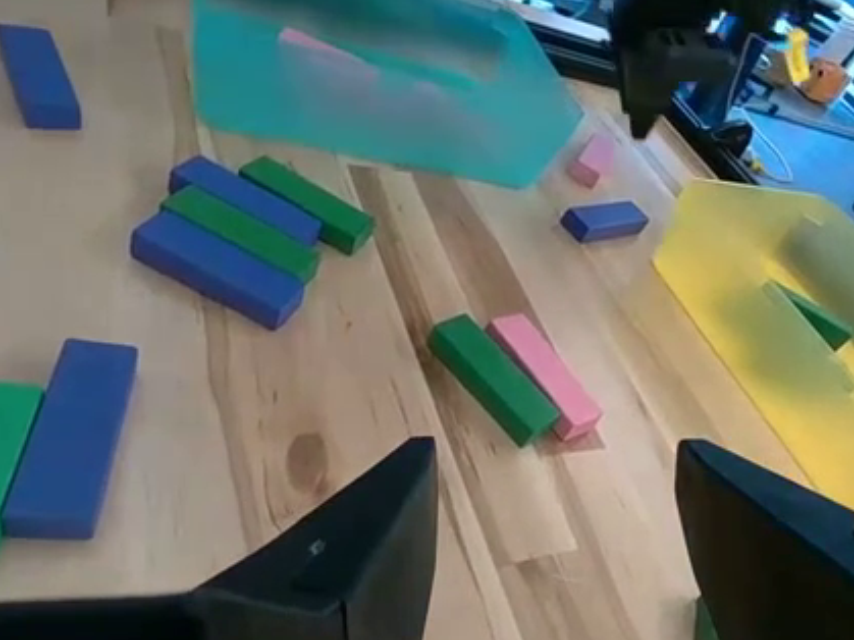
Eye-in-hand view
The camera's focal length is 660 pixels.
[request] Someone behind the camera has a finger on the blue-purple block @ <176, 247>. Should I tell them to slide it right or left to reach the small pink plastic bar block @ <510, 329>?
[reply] right
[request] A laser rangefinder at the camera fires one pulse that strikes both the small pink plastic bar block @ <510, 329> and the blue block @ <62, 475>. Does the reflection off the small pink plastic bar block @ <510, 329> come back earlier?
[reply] no
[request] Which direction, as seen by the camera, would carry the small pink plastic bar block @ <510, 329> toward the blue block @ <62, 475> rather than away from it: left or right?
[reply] left
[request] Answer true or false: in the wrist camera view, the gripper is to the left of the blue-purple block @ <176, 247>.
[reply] false
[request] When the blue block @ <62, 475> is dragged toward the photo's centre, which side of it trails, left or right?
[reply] left
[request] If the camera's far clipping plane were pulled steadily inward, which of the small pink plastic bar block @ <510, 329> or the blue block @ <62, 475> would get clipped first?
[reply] the small pink plastic bar block
